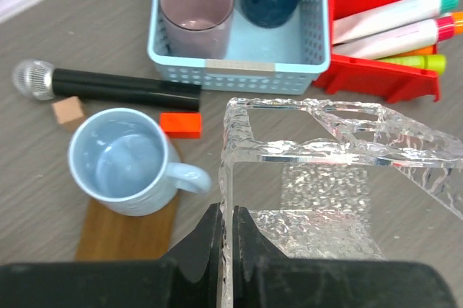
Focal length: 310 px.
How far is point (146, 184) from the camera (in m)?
0.369
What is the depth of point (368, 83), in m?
0.413
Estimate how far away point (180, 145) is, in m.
0.410
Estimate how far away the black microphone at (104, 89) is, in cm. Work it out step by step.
True span ≈ 22.6 cm
Endpoints: (13, 75), (199, 105)
Span in the image = √((199 - 13)² + (105 - 75)²) = 188 px
Distance from the camera = focal length · true span / span in the image = 310 · 22.6 / 188 = 37.3 cm
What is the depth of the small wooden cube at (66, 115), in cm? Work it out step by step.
True span ≈ 3.2 cm
Endpoints: (57, 119), (82, 110)
Span in the image = √((82 - 57)² + (119 - 110)²) = 27 px
Distance from the camera = focal length · true span / span in the image = 310 · 3.2 / 27 = 36.7 cm
